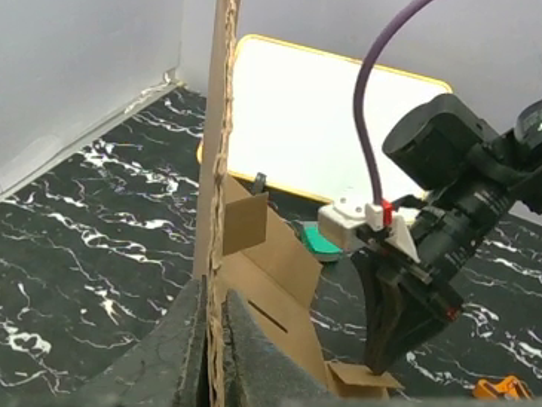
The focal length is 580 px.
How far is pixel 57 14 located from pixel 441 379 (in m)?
0.61

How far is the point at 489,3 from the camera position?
0.78 m

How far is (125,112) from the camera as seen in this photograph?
0.90 meters

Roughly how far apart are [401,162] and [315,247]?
0.21 m

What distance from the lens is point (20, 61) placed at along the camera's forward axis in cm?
68.5

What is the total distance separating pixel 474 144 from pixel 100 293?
1.271 ft

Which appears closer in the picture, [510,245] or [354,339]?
[354,339]

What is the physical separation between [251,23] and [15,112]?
15.67 inches

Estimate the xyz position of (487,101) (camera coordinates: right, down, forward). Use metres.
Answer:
(0.299, -0.140, 0.841)

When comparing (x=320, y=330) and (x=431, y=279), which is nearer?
(x=431, y=279)

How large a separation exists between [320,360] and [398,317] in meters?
0.09

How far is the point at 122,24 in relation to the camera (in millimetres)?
844

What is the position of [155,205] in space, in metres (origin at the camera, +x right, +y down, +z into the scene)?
(-0.146, 0.003, 0.726)

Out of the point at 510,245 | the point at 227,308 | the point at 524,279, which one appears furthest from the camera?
the point at 510,245

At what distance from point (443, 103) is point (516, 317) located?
320mm

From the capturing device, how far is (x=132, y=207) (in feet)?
2.36

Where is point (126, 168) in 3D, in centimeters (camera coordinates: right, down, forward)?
(-19.5, -4.7, 77.8)

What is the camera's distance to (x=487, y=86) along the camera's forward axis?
83.0 centimetres

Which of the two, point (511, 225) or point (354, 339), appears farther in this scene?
point (511, 225)

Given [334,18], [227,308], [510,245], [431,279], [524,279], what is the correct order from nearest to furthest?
1. [227,308]
2. [431,279]
3. [524,279]
4. [510,245]
5. [334,18]

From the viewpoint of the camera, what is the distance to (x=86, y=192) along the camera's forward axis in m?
0.73

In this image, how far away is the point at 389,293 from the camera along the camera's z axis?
1.629 feet

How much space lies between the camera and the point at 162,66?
986mm
